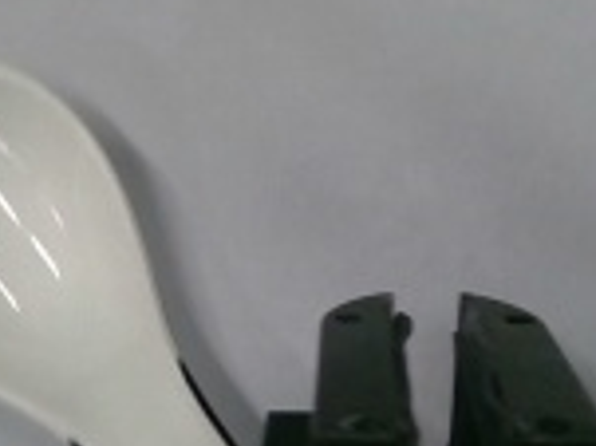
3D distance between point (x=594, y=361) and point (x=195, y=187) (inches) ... 2.8
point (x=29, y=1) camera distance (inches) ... 6.9
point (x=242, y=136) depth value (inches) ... 5.9
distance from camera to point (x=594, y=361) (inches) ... 4.7
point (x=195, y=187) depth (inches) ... 5.8
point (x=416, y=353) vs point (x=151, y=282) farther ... point (x=151, y=282)
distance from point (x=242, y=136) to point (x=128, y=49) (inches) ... 1.2
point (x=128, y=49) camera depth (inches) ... 6.5
